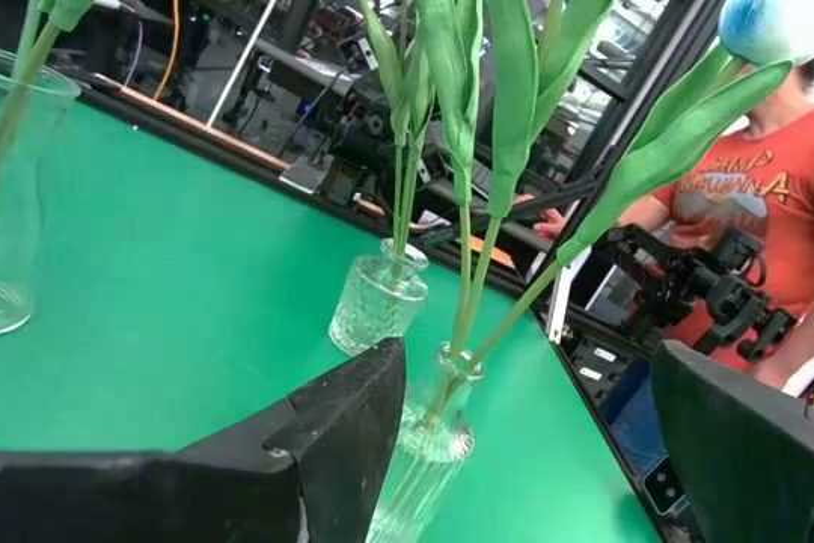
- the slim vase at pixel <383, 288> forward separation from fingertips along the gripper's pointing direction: 29.6 cm
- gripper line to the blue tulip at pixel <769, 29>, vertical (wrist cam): 7.5 cm up
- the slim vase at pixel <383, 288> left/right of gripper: left
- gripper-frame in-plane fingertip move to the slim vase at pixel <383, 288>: 9.5 cm left / 9.9 cm down
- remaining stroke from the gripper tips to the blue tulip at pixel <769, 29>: 6.0 cm
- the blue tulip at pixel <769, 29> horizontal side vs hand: right
